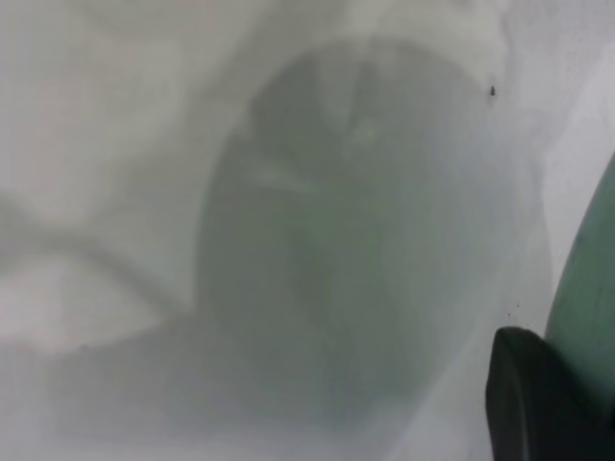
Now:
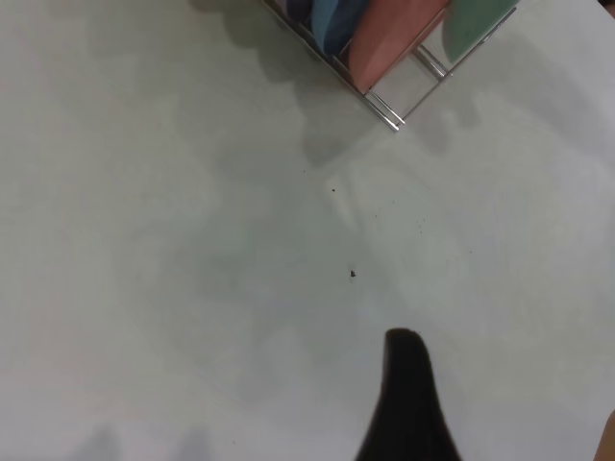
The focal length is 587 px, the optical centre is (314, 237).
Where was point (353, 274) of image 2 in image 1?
[493, 92]
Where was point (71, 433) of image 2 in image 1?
[48, 203]
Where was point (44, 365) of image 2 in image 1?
[13, 48]
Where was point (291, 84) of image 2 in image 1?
out of view
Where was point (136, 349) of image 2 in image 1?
[190, 85]
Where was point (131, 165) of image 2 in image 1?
out of view
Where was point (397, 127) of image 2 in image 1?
out of view
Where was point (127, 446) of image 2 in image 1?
[147, 255]
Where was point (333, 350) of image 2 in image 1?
[451, 193]
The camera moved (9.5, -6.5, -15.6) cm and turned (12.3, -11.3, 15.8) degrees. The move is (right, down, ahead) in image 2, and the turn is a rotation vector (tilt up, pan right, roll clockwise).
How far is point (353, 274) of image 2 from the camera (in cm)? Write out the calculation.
Same point in image 1: (493, 92)
Lens distortion: small
With the camera's turn undone = (493, 92) rotated by (-12.3, 11.3, -15.8) degrees = (586, 153)
Shift in x = 586 - 353 = 233 px
Pixels from centre = 586 - 314 = 272 px
Depth = (focal length * move right - pixels from centre * move ahead) / shift = (587 * 9.5 - 272 * (-15.6)) / 233 = (5576.5 - (-4243.2)) / 233 = 9819.7 / 233 = 42.1 cm
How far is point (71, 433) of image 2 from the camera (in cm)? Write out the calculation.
Same point in image 1: (48, 203)
Lens distortion: small
With the camera's turn undone = (48, 203) rotated by (-12.3, 11.3, -15.8) degrees = (190, 382)
Shift in x = 190 - 71 = 119 px
Pixels from centre = 190 - 314 = -124 px
Depth = (focal length * move right - pixels from centre * move ahead) / shift = (587 * 9.5 - (-124) * (-15.6)) / 119 = (5576.5 - 1934.4) / 119 = 3642.1 / 119 = 30.6 cm
